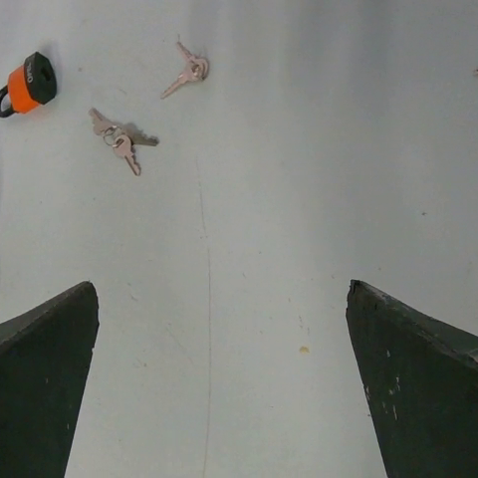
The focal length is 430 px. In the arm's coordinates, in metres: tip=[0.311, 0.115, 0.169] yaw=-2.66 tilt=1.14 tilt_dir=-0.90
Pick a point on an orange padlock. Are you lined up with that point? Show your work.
Orange padlock: pixel (28, 85)
Spot straight below the gripper: (311, 311)
Error right in the picture: about -0.243 m
Error up in the picture: about 0.208 m
Picture right, in the arm's axes = (cos(yaw), sin(yaw)) = (cos(-2.66), sin(-2.66)) = (-0.886, -0.463)
Picture up, in the arm's axes = (-sin(yaw), cos(yaw)) = (0.463, -0.886)
Move = error right * picture right + error up * picture up = -0.243 * (-0.886, -0.463) + 0.208 * (0.463, -0.886) = (0.312, -0.072) m
New position = tip + move = (0.311, 0.115) + (0.312, -0.072) = (0.623, 0.043) m
Distance to move = sqrt(0.312^2 + (-0.072)^2) = 0.320 m
Lined up (within 0.02 m)? 0.320 >= 0.02, so no
